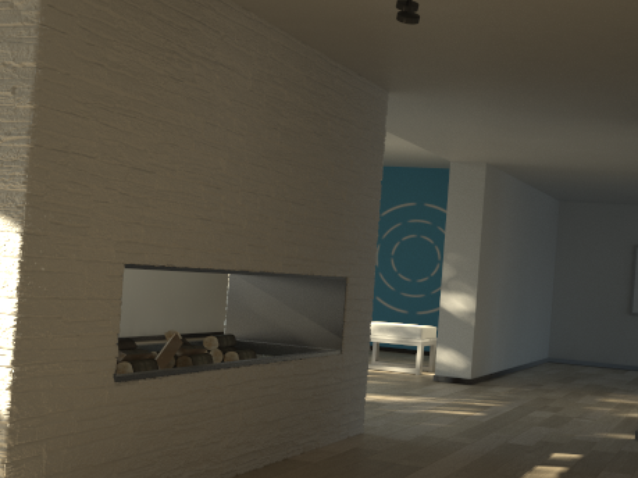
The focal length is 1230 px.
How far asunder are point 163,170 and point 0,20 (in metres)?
0.97

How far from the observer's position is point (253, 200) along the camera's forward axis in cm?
527

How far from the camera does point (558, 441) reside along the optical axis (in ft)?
24.5

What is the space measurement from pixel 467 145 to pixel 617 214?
232 inches

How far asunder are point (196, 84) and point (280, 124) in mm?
948

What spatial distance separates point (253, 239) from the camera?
529 cm

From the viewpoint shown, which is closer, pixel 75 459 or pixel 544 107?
pixel 75 459

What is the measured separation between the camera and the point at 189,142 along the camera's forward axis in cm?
461

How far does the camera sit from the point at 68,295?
3.83 meters

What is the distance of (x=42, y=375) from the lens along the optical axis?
373 centimetres

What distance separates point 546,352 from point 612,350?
749mm

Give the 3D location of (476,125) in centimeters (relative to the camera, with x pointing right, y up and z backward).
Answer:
(105, 76, -841)

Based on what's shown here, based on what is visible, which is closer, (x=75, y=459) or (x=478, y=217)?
(x=75, y=459)

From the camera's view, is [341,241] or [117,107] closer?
[117,107]

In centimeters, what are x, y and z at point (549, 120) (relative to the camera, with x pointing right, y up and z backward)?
(144, 74, -788)

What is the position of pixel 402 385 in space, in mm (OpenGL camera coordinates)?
(686, -1220, -10336)

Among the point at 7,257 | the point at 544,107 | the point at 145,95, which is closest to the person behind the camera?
the point at 7,257

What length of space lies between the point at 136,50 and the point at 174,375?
4.11 ft

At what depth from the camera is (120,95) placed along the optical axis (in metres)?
4.10

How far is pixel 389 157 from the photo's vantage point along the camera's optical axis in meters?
13.7

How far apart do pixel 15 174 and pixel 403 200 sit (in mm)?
11322

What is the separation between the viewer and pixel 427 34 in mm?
5350

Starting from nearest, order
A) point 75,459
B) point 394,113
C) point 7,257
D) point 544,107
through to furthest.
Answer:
point 7,257, point 75,459, point 544,107, point 394,113
